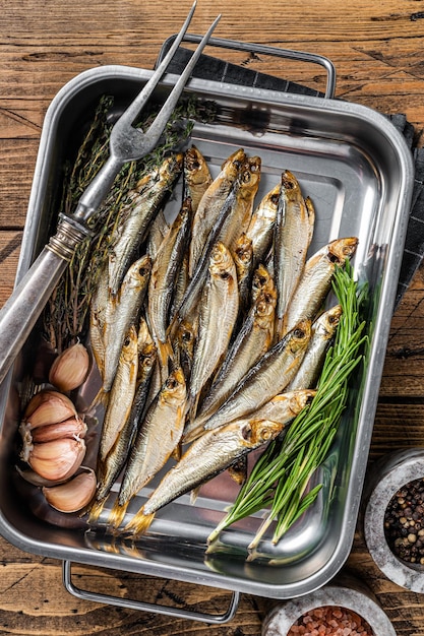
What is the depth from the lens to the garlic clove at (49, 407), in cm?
66.0
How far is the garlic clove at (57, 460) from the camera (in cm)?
65.6
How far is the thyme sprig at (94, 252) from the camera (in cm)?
65.6
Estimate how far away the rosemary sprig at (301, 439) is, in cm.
65.9
